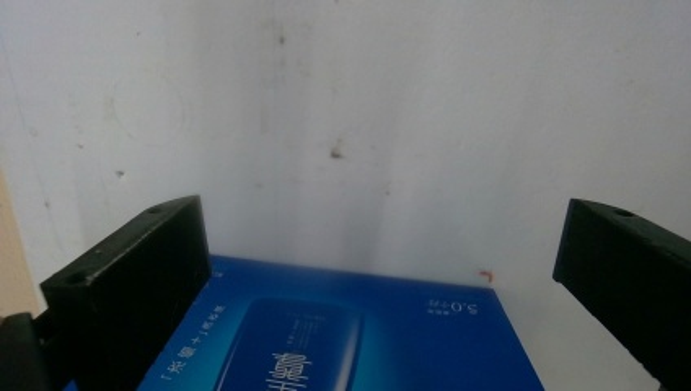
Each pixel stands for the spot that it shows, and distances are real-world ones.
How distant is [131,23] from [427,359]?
0.26m

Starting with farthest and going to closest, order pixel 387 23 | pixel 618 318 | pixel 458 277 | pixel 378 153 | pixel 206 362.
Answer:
pixel 458 277
pixel 378 153
pixel 387 23
pixel 206 362
pixel 618 318

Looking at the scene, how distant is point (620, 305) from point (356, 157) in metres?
0.17

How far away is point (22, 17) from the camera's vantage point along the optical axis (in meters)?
0.22

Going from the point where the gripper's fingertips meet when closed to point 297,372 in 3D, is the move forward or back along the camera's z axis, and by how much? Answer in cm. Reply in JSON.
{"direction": "forward", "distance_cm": 5.2}

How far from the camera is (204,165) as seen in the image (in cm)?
24.1

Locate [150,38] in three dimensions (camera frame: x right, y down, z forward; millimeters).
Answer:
(-121, -98, 217)

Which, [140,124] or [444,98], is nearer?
[444,98]

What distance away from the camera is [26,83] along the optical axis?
233 mm

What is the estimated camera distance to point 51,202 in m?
0.26

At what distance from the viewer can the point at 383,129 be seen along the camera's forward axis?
223 mm

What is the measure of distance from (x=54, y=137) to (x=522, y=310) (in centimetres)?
35.3

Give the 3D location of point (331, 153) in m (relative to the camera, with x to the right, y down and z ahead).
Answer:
(-0.009, -0.027, 0.231)

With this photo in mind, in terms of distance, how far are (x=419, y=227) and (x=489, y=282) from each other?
0.07 m

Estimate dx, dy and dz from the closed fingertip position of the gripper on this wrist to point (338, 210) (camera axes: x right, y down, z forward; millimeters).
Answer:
(-15, 3, 129)

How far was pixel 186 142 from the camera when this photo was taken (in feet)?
0.78

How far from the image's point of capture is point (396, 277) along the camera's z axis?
25.3 cm

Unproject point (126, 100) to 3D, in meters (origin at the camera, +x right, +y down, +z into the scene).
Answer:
(-0.145, -0.063, 0.231)

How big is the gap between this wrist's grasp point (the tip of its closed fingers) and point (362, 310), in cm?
11.7

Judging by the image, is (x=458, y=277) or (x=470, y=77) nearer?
(x=470, y=77)

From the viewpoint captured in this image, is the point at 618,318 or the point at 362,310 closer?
the point at 618,318

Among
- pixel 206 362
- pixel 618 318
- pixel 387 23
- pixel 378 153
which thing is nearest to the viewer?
pixel 618 318

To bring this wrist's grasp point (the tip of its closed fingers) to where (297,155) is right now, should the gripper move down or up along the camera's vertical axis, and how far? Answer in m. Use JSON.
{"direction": "up", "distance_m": 0.034}

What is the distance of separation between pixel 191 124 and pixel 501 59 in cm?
19.7

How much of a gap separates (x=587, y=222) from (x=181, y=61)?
0.751ft

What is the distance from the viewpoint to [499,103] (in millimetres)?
212

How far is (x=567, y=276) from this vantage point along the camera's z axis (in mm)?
92
